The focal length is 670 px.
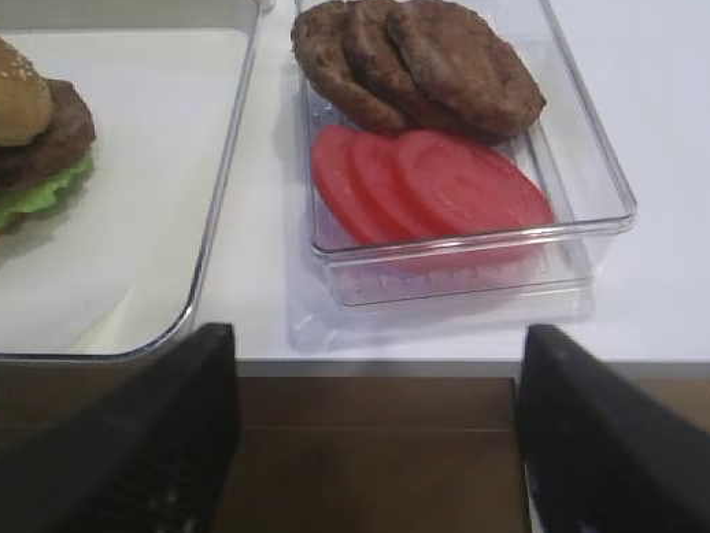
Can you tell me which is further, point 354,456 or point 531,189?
point 354,456

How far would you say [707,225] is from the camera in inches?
12.54

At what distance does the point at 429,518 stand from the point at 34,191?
2.811 feet

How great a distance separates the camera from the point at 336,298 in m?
0.301

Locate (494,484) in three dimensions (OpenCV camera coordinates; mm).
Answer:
(216, 337, 1050)

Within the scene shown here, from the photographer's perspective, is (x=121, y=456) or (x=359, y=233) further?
(x=359, y=233)

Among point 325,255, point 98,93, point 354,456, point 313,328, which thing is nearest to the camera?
point 325,255

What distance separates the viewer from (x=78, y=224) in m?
0.350

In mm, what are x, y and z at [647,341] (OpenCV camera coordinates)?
(126, 32, 287)

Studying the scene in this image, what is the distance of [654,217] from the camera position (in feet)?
1.064

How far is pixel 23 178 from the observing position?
1.052 feet

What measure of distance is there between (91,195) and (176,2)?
0.509ft

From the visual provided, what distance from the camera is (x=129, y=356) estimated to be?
11.16 inches

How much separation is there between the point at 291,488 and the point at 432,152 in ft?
2.851

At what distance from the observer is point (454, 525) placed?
102.5 cm

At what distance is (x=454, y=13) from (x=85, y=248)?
8.74 inches

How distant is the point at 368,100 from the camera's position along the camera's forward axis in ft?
1.057

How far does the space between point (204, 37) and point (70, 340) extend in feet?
0.731

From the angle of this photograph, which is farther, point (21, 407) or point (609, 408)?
point (21, 407)

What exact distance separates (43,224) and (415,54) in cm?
20.8

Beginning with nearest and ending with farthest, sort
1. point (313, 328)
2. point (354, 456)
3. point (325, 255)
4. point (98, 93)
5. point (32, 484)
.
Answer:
point (32, 484) < point (325, 255) < point (313, 328) < point (98, 93) < point (354, 456)

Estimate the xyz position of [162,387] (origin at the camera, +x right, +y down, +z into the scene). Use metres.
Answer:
(-0.026, 0.016, 0.094)

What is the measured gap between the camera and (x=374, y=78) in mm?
320
